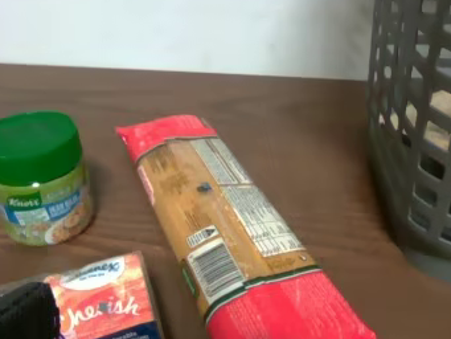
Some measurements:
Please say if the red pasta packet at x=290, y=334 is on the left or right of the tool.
right
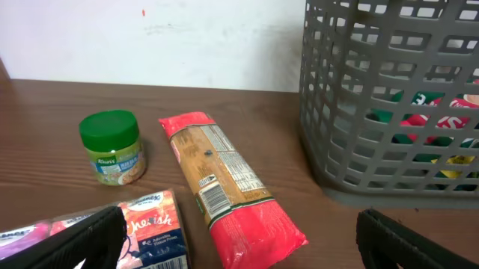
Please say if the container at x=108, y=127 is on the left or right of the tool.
left
